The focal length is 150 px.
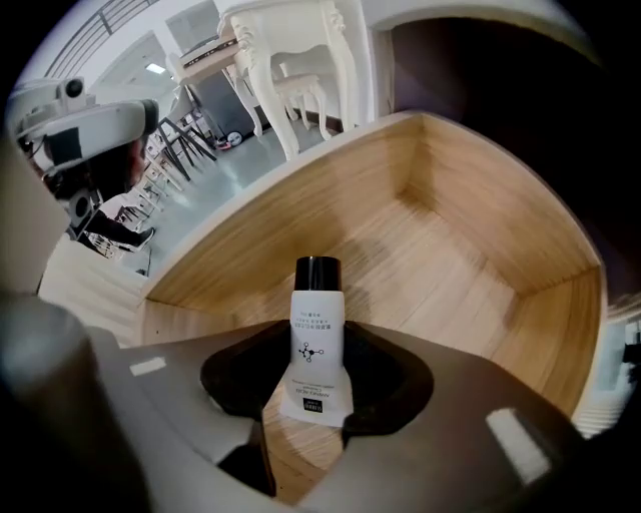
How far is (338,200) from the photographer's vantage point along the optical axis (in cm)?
12.1

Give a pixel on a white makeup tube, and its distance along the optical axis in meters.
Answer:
(317, 342), 0.086 meters

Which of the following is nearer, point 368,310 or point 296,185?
point 296,185

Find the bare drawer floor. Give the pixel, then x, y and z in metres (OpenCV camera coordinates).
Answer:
[441,262], at (0.125, 0.010, 0.133)

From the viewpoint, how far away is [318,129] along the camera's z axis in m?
0.951

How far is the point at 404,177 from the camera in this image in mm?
152

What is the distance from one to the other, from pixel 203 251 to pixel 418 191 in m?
0.218

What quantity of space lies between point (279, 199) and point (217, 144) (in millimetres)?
1763

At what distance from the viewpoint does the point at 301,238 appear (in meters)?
0.132

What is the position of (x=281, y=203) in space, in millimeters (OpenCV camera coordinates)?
(-25, -31, 93)

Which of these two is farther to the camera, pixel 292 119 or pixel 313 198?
pixel 292 119

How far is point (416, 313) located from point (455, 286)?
0.167 ft

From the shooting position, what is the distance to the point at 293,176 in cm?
8.4

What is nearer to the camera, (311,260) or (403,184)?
(311,260)

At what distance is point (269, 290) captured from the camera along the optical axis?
0.166 m

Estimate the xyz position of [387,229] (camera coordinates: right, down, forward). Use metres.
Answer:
(0.075, -0.025, 0.162)

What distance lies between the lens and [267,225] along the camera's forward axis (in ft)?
0.328

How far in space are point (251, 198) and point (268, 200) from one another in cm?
1.1

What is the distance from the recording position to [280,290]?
16.5 centimetres
